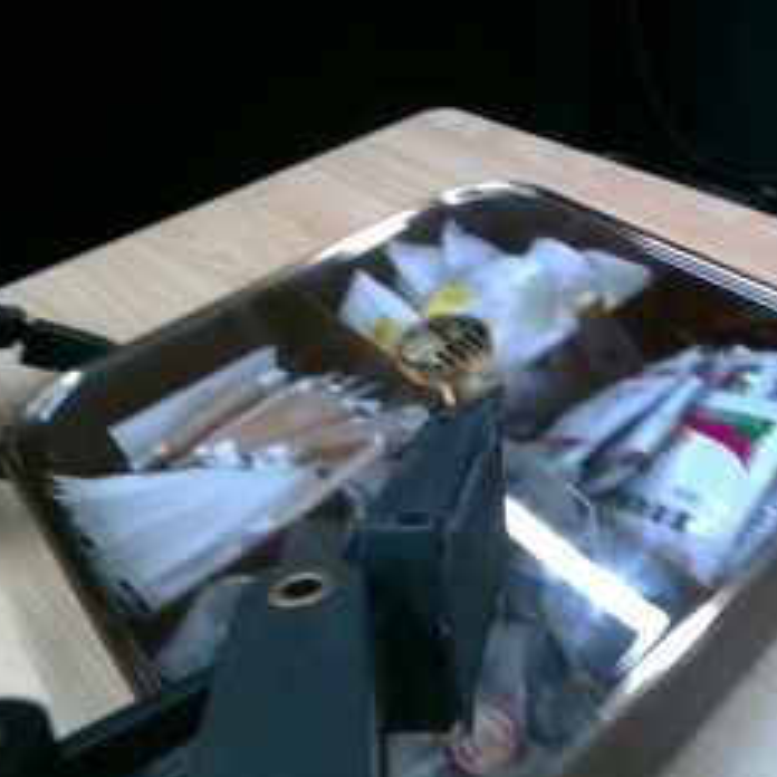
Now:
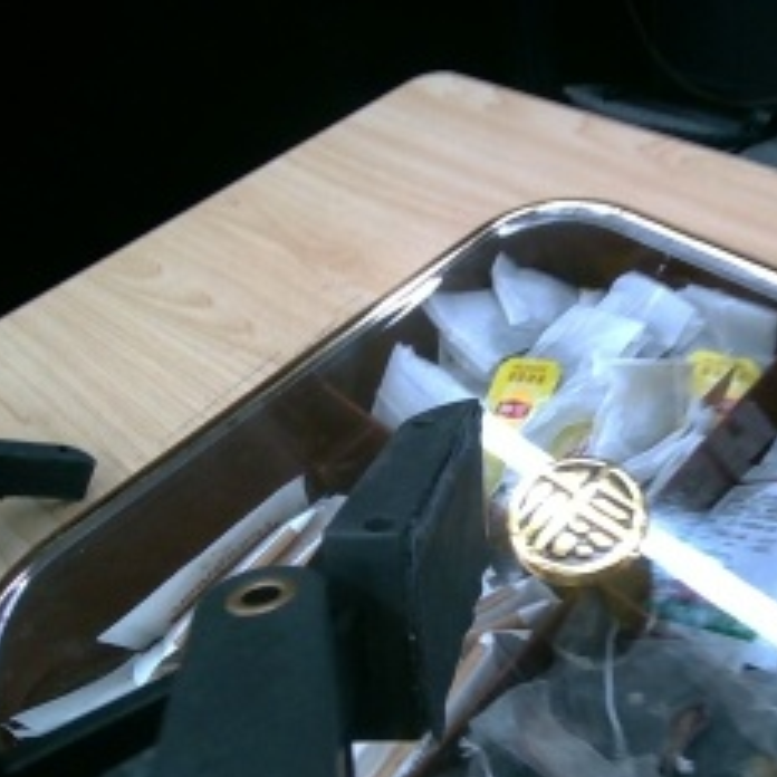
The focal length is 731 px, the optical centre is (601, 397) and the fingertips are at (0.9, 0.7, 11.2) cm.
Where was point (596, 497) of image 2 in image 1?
[462, 337]
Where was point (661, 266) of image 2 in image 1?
[571, 236]
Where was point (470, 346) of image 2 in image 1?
[416, 278]
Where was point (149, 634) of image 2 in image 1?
[144, 445]
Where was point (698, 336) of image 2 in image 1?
[588, 283]
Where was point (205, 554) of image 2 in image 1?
[191, 392]
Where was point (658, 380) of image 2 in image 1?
[544, 301]
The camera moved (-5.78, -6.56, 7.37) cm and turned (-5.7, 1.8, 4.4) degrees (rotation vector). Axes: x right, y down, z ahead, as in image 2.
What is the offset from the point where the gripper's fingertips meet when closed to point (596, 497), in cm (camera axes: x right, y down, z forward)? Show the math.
In image 1: (462, 337)
Lens distortion: small
Corrected for the turn = (462, 337) rotated by (5.7, -1.8, -4.4) degrees = (429, 274)
Parallax in y = 274 - 497 = -223 px
Pixels from centre = 274 - 397 = -123 px
Depth = (focal length * move down - pixels from centre * move ahead) / parallax = (731 * (-6.56) - (-123) * 7.37) / (-223) = (-4795.36 - (-906.51)) / (-223) = -3888.85 / (-223) = 17.4 cm
Right of the camera = (x - centre x) * depth / focal length = (596 - 601) * 17.4 / 731 = -0.1 cm
Down from the camera = (y - centre y) * depth / focal length = (497 - 397) * 17.4 / 731 = 2.4 cm
Offset = (right, down, depth) - fingertips = (-0.1, 2.4, 17.4) - (0.9, 0.7, 11.2) = (-1.0, 1.7, 6.2) cm
If I closed now, would that point be between the fingertips? no
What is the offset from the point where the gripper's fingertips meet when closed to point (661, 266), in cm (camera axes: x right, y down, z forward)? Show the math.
In image 1: (571, 236)
Lens distortion: small
Corrected for the turn = (571, 236) rotated by (5.7, -1.8, -4.4) degrees = (531, 161)
Parallax in x = 531 - 661 = -130 px
Pixels from centre = 531 - 601 = -70 px
Depth = (focal length * move right - pixels from centre * move ahead) / parallax = (731 * (-5.78) - (-70) * 7.37) / (-130) = (-4225.18 - (-515.9)) / (-130) = -3709.28 / (-130) = 28.5 cm
Right of the camera = (x - centre x) * depth / focal length = (661 - 601) * 28.5 / 731 = 2.3 cm
Down from the camera = (y - centre y) * depth / focal length = (266 - 397) * 28.5 / 731 = -5.1 cm
Offset = (right, down, depth) - fingertips = (2.3, -5.1, 28.5) - (0.9, 0.7, 11.2) = (1.4, -5.8, 17.3) cm
If I closed now, would that point be between the fingertips? no
